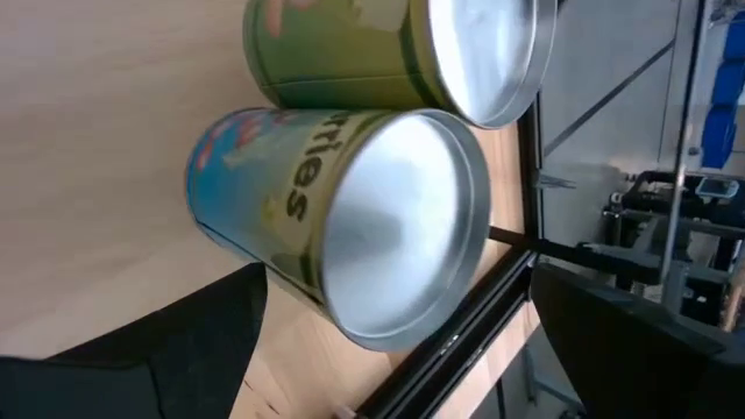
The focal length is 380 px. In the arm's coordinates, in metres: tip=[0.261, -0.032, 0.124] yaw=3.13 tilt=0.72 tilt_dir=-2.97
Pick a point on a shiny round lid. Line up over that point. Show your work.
Shiny round lid: at (408, 219)
Going straight down, the gripper lands at: (392, 270)
Gap right in the image ≈ 0.005 m
Gap up in the image ≈ 0.016 m
Image right, in the arm's axes = (cos(yaw), sin(yaw)) = (cos(3.13), sin(3.13)) = (-1.000, 0.012)
Image up, in the arm's axes = (-sin(yaw), cos(yaw)) = (-0.012, -1.000)
Move = gap right * image right + gap up * image up = 0.005 * (-1.000, 0.012) + 0.016 * (-0.012, -1.000) = (-0.005, -0.016) m
New position = tip + move = (0.261, -0.032) + (-0.005, -0.016) = (0.256, -0.048) m
Length of the move = sqrt((-0.005)^2 + (-0.016)^2) = 0.017 m
Lined up to begin with (within 0.02 m)? 0.017 < 0.02, so yes
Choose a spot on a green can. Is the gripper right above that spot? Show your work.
Green can: at (347, 54)
Going straight down, the gripper lands at: (392, 270)
Gap right in the image ≈ 0.003 m
Gap up in the image ≈ 0.065 m
Image right, in the arm's axes = (cos(yaw), sin(yaw)) = (cos(3.13), sin(3.13)) = (-1.000, 0.012)
Image up, in the arm's axes = (-sin(yaw), cos(yaw)) = (-0.012, -1.000)
Move = gap right * image right + gap up * image up = 0.003 * (-1.000, 0.012) + 0.065 * (-0.012, -1.000) = (-0.004, -0.065) m
New position = tip + move = (0.261, -0.032) + (-0.004, -0.065) = (0.257, -0.097) m
Length of the move = sqrt((-0.004)^2 + (-0.065)^2) = 0.065 m
Lined up (within 0.02 m)? 0.065 >= 0.02, so no
